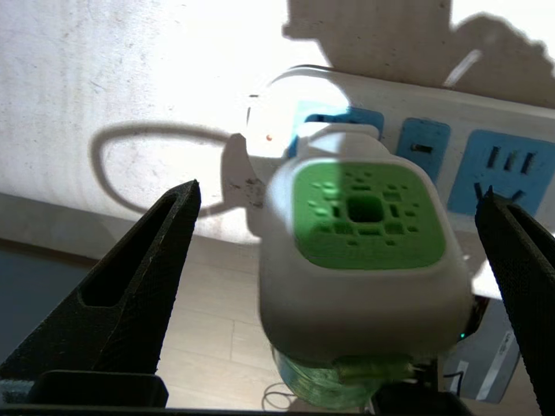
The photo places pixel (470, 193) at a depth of 17cm.
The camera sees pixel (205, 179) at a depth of 21cm.
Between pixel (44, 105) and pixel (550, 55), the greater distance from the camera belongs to pixel (44, 105).
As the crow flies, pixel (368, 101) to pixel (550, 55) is 8cm.
